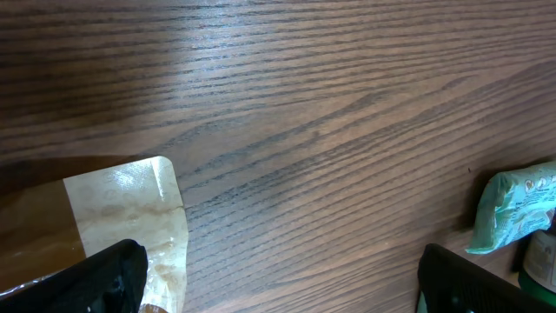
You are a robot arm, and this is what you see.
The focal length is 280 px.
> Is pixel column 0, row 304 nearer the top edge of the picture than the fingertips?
no
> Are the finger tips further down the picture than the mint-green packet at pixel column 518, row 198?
yes
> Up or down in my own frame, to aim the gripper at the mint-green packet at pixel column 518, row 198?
down
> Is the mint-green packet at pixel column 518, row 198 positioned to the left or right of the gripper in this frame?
right
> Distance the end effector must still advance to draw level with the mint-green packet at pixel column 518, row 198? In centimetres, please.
11.8 cm
